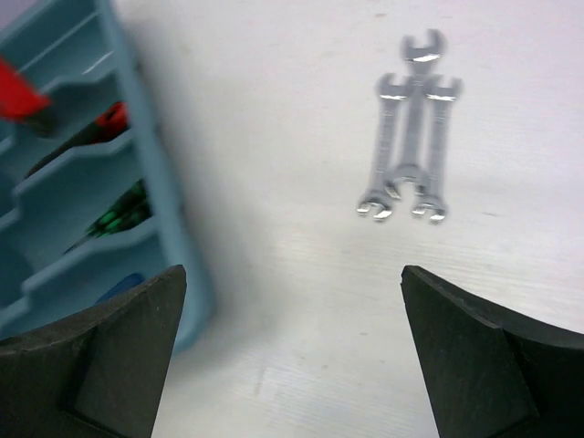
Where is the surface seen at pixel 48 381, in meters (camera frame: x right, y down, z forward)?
(-0.047, 0.031, 0.068)

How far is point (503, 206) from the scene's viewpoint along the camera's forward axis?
0.30 metres

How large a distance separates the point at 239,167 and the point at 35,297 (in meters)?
0.26

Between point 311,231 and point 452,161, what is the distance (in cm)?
14.5

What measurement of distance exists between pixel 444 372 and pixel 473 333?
25 mm

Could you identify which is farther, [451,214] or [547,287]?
[451,214]

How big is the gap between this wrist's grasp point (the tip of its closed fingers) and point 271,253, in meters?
0.22

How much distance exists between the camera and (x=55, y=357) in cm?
7.0

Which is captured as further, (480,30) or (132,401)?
(480,30)

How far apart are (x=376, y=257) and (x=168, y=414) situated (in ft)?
0.84

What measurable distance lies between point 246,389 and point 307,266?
0.13 metres

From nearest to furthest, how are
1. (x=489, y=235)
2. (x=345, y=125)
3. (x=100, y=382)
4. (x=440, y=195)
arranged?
(x=100, y=382)
(x=489, y=235)
(x=440, y=195)
(x=345, y=125)

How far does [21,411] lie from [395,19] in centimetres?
44.4

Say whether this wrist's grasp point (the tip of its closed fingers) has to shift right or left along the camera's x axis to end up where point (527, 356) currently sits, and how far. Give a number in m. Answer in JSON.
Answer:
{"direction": "right", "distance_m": 0.047}

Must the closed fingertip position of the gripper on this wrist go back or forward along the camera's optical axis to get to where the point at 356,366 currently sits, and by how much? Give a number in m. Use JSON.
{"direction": "forward", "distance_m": 0.156}

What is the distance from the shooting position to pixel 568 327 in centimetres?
26.2

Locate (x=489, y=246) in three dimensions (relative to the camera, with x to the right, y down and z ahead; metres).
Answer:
(0.160, 0.021, 0.295)

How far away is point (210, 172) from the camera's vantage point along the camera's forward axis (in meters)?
0.42

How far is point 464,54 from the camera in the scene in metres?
0.35

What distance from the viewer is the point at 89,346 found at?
81mm

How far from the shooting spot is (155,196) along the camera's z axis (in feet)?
1.03

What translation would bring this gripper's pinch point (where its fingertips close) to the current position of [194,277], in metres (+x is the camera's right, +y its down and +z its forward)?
(-0.078, 0.021, 0.133)

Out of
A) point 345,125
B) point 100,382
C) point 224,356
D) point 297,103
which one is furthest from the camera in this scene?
point 297,103

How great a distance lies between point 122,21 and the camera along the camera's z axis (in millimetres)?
568

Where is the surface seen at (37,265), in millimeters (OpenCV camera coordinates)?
(-333, 56, 457)

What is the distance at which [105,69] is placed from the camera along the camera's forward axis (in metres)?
0.45

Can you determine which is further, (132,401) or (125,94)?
(125,94)
